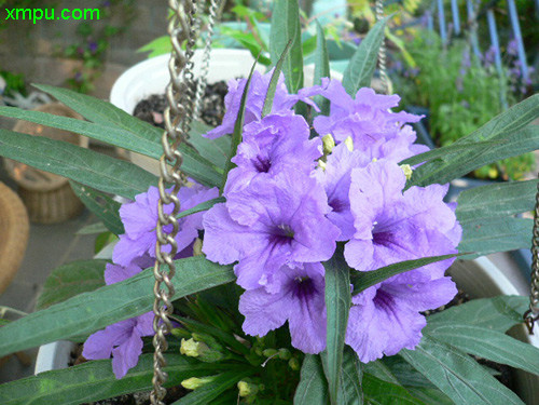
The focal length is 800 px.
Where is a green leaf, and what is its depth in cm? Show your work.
Location: (124, 131)
Edge pixels: (36, 85), (219, 174)
Span in pixels = √((219 - 36)² + (174 - 85)²) = 203 px
Real span ≈ 8.9 cm
Depth = focal length × real span / span in pixels = 800 × 8.9 / 203 = 35.1 cm
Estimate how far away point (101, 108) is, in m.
0.355
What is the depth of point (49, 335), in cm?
28.3
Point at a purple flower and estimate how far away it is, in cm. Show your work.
Location: (271, 229)
Edge pixels: (205, 253), (329, 207)
Span in pixels = √((329 - 205)² + (253 - 207)²) = 132 px
Real span ≈ 5.1 cm
Depth = focal length × real span / span in pixels = 800 × 5.1 / 132 = 30.9 cm
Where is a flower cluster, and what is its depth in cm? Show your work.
Location: (328, 213)
Edge pixels: (261, 77), (395, 353)
Span in pixels = √((395 - 261)² + (353 - 77)²) = 307 px
Real span ≈ 12.1 cm
Depth = focal length × real span / span in pixels = 800 × 12.1 / 307 = 31.5 cm
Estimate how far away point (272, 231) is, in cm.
31.7
